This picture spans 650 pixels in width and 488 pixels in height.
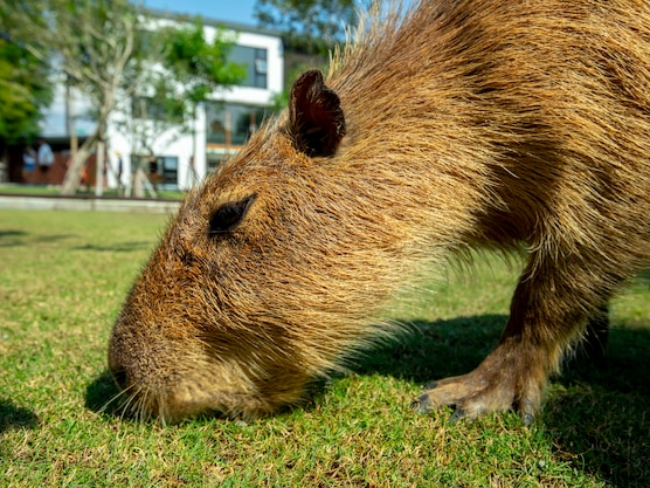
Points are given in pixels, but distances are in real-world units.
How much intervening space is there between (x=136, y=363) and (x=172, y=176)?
28.6 m

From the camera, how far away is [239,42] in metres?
33.7

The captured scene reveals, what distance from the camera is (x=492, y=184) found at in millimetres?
2186

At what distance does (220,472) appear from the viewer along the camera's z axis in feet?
5.82

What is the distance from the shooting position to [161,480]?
5.59ft

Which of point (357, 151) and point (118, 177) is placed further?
point (118, 177)

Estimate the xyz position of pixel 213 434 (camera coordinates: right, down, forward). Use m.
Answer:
(-0.40, 0.69, 2.00)

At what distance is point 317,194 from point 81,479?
1199mm

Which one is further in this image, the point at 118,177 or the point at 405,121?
the point at 118,177

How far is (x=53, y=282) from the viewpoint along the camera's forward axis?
5.02 meters

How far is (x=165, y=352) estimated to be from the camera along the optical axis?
1915 mm

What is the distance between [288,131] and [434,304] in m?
2.81

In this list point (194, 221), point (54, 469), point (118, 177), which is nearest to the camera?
point (54, 469)

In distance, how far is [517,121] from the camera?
2.10 metres

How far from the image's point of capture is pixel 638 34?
79.6 inches

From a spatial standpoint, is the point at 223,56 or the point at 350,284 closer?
the point at 350,284

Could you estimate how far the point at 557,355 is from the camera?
2313 mm

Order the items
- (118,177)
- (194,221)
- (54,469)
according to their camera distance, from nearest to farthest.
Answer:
(54,469), (194,221), (118,177)

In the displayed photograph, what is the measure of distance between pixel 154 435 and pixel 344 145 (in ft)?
4.16

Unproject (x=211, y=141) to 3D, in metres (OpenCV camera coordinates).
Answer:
(-6.61, -5.96, 32.11)

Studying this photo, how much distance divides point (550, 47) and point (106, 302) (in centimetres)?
355

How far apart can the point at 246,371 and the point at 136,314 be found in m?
0.45

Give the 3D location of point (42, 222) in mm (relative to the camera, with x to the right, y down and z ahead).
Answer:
(-6187, -461, 12094)
